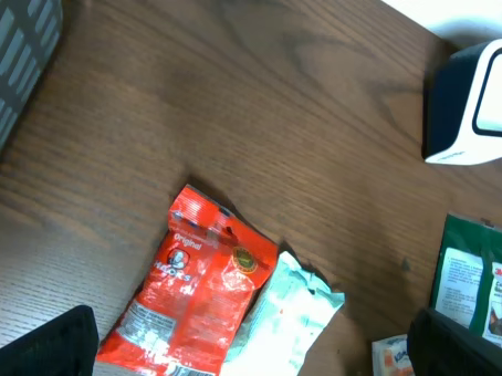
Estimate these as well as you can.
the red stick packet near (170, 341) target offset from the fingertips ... left: 2.6 in, then down: 6.4 in, then forward: 5.7 in
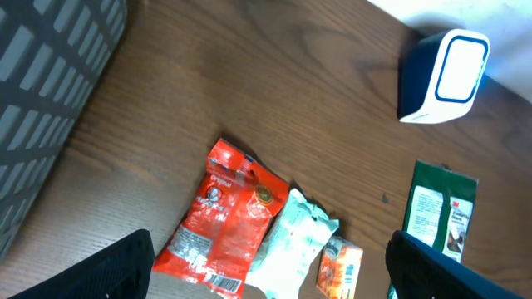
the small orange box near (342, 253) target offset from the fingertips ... right: 3.7 in, then down: 7.5 in, then forward: 6.8 in
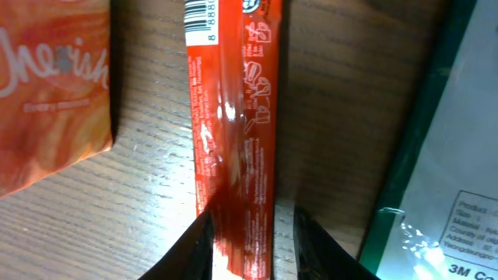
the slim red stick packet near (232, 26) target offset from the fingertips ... left: 0.2 in, then up: 2.8 in, then forward: 0.5 in
